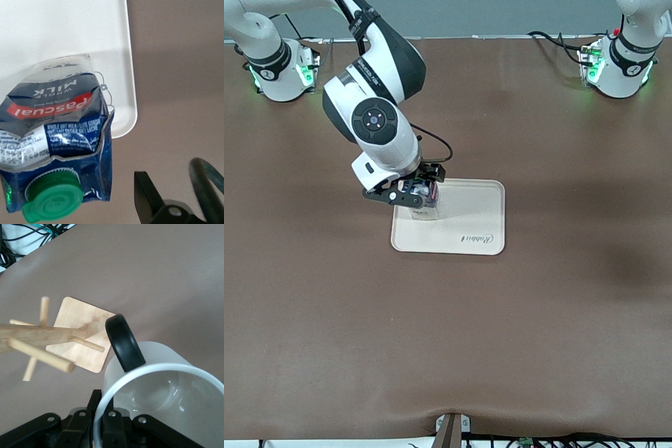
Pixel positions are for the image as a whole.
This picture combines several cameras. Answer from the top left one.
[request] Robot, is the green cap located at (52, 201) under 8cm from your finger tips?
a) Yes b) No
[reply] a
